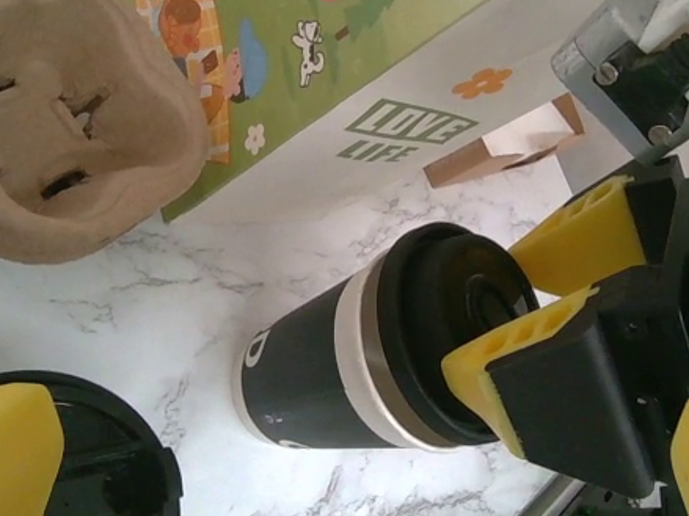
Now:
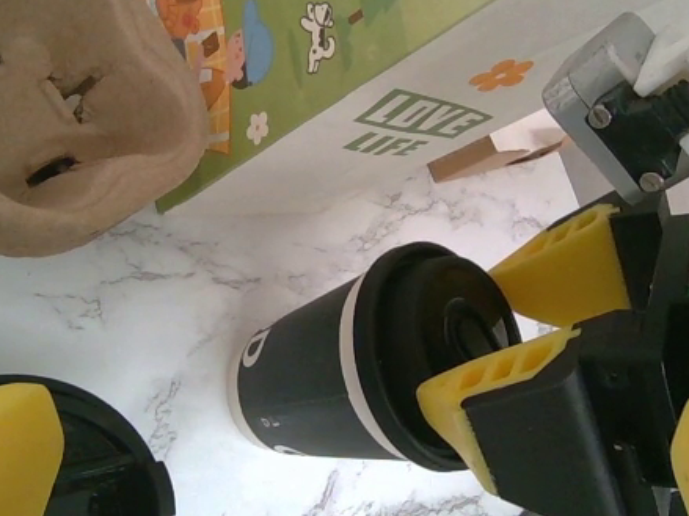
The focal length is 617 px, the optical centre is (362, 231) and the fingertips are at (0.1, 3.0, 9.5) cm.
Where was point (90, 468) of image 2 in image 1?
[103, 453]
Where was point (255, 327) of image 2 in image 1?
[256, 328]
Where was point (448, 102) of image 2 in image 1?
[433, 110]
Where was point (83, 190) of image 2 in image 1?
[93, 201]
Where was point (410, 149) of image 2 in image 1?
[401, 155]
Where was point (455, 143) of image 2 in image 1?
[445, 148]
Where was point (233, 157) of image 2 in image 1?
[233, 167]
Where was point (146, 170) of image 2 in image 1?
[151, 180]
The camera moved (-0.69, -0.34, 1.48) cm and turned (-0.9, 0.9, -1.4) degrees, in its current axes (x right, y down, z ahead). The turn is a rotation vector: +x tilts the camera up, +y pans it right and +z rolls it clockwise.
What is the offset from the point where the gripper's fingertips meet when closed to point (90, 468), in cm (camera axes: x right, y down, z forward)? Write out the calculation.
Same point in image 1: (103, 453)
Lens distortion: small
Without the rotation = (103, 453) rotated by (0.9, -0.9, 1.4) degrees = (88, 437)
Shift in y = 437 − 468 = -31 px
Pixels from centre = 437 − 231 = 206 px
Depth = (focal length × move down − pixels from centre × move ahead) / shift = (617 × (-0.34) − 206 × 1.48) / (-31) = (-209.78 − 304.88) / (-31) = -514.66 / (-31) = 16.6 cm
Right of the camera = (x − centre x) × depth / focal length = (90 − 362) × 16.6 / 617 = -7.3 cm
Down from the camera = (y − centre y) × depth / focal length = (468 − 231) × 16.6 / 617 = 6.4 cm
From the fingertips = (right, down, depth) − fingertips = (-7.3, 6.4, 16.6) − (0.1, 3.0, 9.5) = (-7.4, 3.4, 7.1) cm
If I closed now, would that point be between the fingertips? no
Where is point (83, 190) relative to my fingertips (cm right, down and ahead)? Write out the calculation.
Same point in image 1: (93, 201)
Lens distortion: small
Without the rotation = (93, 201) rotated by (0.9, -0.9, 1.4) degrees = (82, 184)
Shift in y = 184 − 190 = -6 px, too small to triangulate
Depth by eye ≈ 20.6 cm
Right of the camera = (x − centre x) × depth / focal length = (83 − 362) × 20.6 / 617 = -9.3 cm
Down from the camera = (y − centre y) × depth / focal length = (190 − 231) × 20.6 / 617 = -1.4 cm
From the fingertips = (right, down, depth) − fingertips = (-9.3, -1.4, 20.6) − (0.1, 3.0, 9.5) = (-9.4, -4.4, 11.1) cm
If I closed now, would that point be between the fingertips? no
